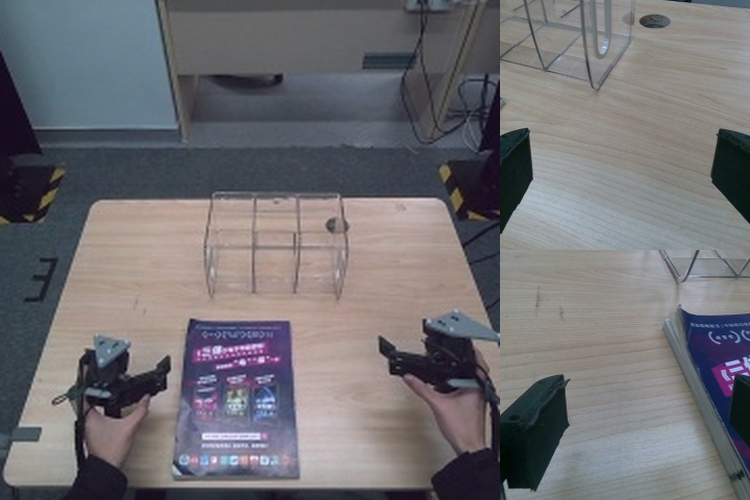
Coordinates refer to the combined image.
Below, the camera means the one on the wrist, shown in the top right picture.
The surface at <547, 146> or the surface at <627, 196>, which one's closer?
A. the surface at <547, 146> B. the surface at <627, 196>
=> B.
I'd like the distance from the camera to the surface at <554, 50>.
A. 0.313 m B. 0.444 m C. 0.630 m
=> A.
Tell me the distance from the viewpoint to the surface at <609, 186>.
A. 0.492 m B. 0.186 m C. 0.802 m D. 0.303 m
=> B.
